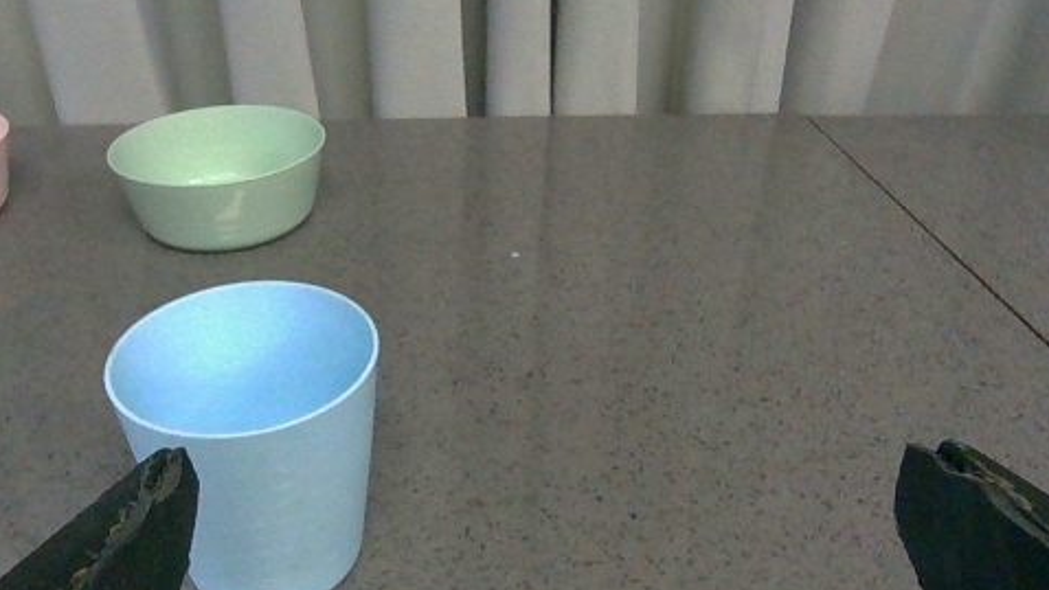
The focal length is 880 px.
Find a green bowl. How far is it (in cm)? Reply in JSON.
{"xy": [176, 159], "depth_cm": 52.7}
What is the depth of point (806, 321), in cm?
41.0
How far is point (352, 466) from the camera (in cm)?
25.5
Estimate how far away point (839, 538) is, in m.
0.29
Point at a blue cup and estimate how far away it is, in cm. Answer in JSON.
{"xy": [249, 373], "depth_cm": 28.9}
